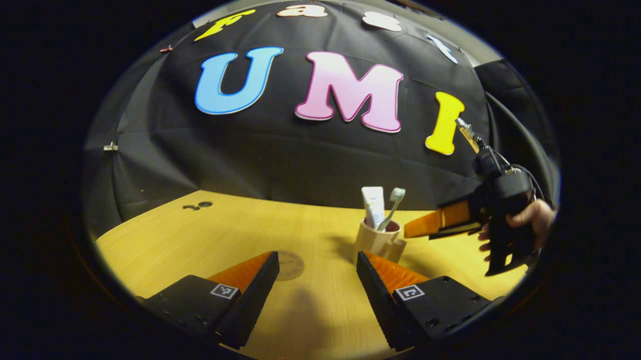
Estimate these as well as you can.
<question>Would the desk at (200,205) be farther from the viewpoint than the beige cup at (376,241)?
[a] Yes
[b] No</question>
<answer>a</answer>
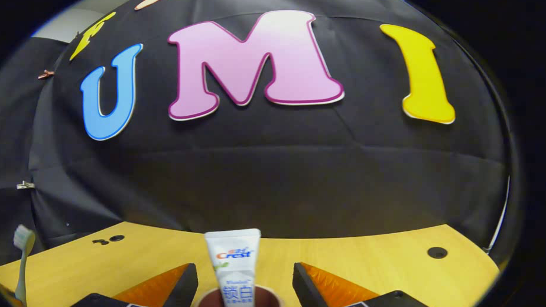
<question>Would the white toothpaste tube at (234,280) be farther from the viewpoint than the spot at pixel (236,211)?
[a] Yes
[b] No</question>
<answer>b</answer>
